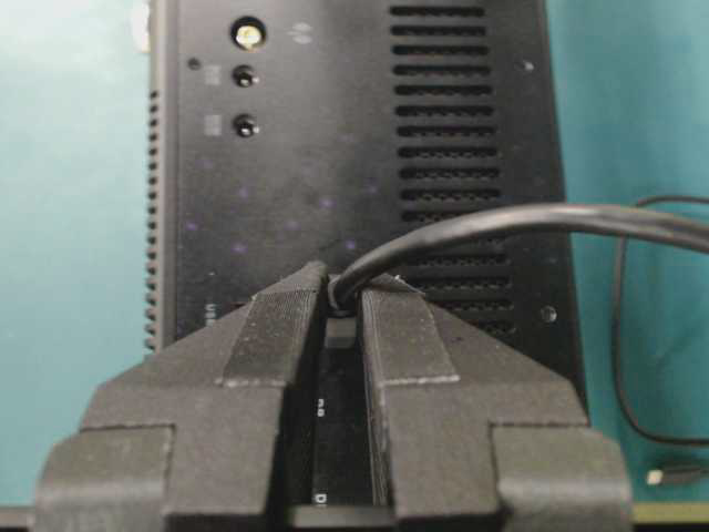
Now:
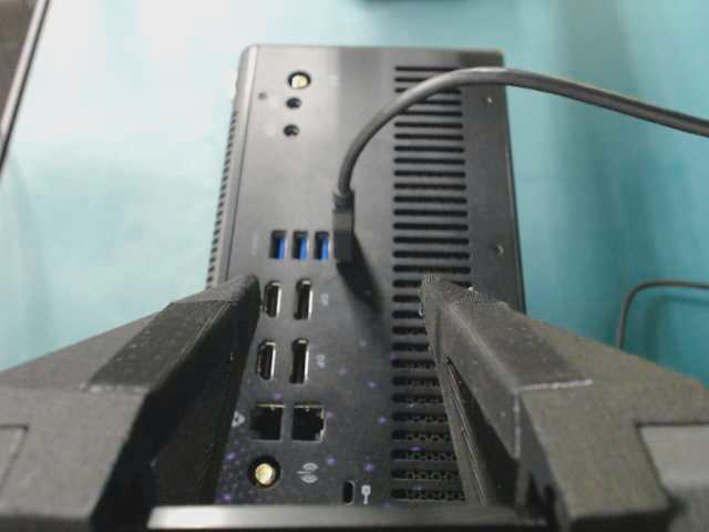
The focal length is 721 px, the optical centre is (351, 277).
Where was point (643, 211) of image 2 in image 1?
[651, 97]
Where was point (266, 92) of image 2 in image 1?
[200, 57]
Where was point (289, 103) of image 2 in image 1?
[237, 73]
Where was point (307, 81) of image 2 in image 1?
[260, 35]
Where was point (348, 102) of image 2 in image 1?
[325, 71]
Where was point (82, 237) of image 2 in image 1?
out of view
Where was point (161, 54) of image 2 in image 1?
out of view
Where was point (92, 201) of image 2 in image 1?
out of view
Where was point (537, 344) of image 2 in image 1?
on the gripper
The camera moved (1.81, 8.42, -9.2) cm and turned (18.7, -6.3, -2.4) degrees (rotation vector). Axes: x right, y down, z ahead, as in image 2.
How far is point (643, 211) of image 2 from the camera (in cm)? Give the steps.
Same point in image 1: (651, 97)
Lens distortion: small
Corrected for the turn = (651, 97) rotated by (-18.7, 6.3, 2.4) degrees = (743, 348)
Disparity in y = 348 - 211 = 137 px
Pixels from centre = 348 - 277 = 71 px
Depth = (focal length * move down - pixels from centre * move ahead) / disparity = (721 * 8.42 - 71 * (-9.2)) / 137 = (6070.82 - (-653.2)) / 137 = 6724.02 / 137 = 49.1 cm
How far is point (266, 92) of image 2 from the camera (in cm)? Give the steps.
Same point in image 1: (200, 57)
Lens distortion: small
Corrected for the turn = (200, 57) rotated by (-18.7, 6.3, 2.4) degrees = (291, 296)
Disparity in y = 296 - 92 = 204 px
Pixels from centre = 296 - 277 = 19 px
Depth = (focal length * move down - pixels from centre * move ahead) / disparity = (721 * 8.42 - 19 * (-9.2)) / 204 = (6070.82 - (-174.8)) / 204 = 6245.62 / 204 = 30.6 cm
